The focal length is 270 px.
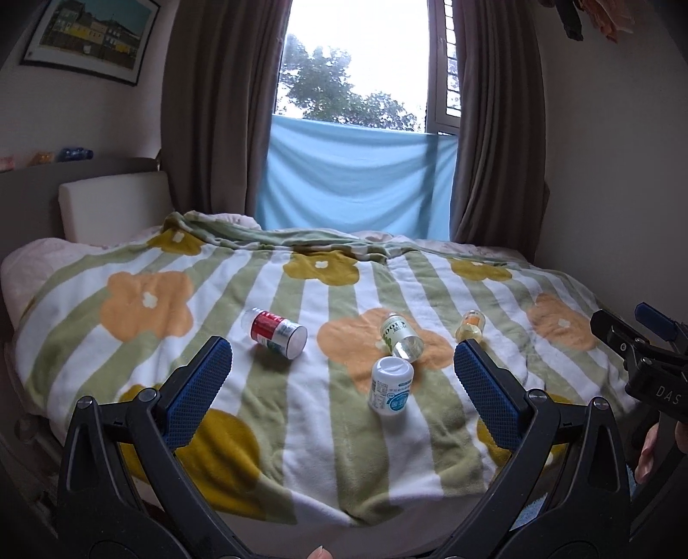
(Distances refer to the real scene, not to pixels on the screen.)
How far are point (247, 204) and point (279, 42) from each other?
74.2 cm

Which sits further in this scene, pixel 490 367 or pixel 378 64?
pixel 378 64

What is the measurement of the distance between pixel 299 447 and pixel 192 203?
3.594ft

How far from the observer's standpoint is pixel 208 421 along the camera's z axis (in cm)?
29.3

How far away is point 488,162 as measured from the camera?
3.676ft

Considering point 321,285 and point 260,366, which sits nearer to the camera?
point 260,366

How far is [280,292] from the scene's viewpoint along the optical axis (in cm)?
70.6

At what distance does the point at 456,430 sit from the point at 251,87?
1.236 meters

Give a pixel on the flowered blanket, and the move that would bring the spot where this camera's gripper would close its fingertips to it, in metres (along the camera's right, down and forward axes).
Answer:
(310, 426), offset (-0.049, 0.199, 0.203)

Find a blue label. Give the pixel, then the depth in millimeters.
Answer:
(390, 386), 341 millimeters

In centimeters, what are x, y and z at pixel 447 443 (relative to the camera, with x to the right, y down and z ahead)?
(15.0, 25.8, 30.0)

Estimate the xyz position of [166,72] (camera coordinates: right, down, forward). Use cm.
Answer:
(-73.0, -79.4, 68.3)

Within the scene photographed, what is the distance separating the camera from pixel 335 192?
1264 mm

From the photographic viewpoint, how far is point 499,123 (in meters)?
1.048

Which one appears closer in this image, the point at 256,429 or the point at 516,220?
the point at 256,429

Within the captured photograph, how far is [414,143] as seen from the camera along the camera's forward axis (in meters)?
1.247

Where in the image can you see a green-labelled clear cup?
[400, 336]

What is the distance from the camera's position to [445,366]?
0.468 meters

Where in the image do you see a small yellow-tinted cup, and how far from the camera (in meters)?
[471, 326], 0.515 meters

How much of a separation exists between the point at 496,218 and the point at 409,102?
0.779m

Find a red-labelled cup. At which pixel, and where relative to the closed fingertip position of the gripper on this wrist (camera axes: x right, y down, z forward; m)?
(278, 332), offset (-0.115, 0.083, 0.318)

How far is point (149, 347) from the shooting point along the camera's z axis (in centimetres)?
38.7
